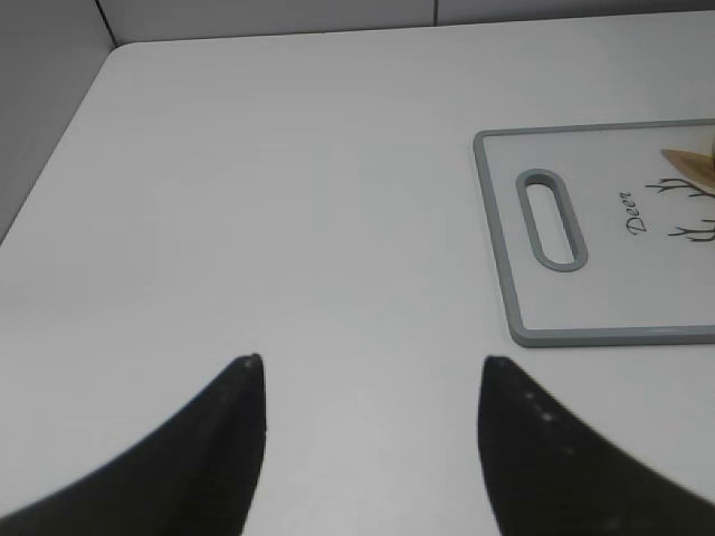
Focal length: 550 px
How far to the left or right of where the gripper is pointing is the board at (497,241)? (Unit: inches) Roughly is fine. right by 4 in
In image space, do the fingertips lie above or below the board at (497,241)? below
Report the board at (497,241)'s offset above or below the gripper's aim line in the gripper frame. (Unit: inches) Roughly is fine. down by 3 in
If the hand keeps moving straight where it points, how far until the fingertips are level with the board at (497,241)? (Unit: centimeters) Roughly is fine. 31 cm
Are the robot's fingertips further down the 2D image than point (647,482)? no
